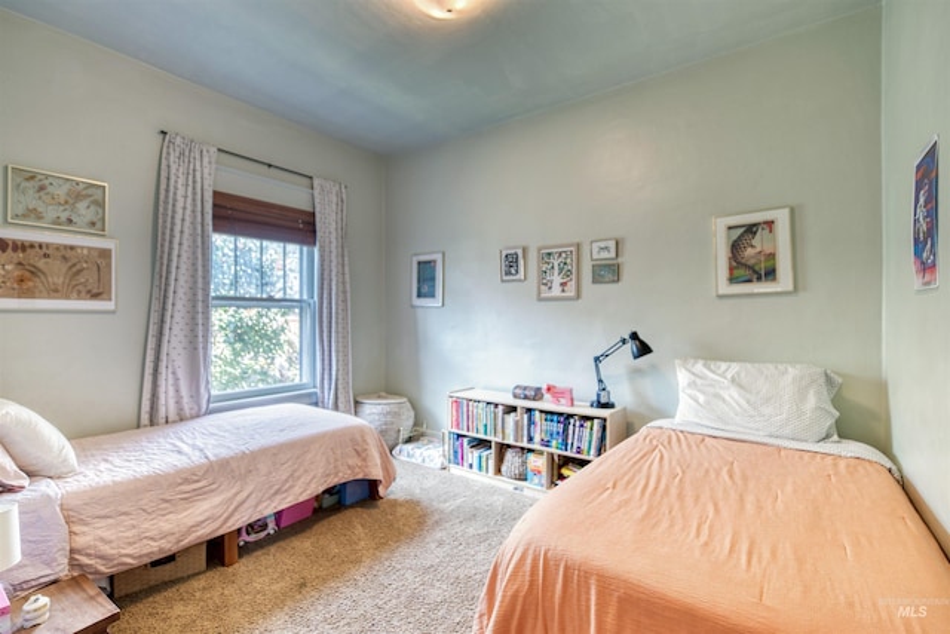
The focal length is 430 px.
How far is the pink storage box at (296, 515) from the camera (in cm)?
242.8
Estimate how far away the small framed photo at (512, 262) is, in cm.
340.6
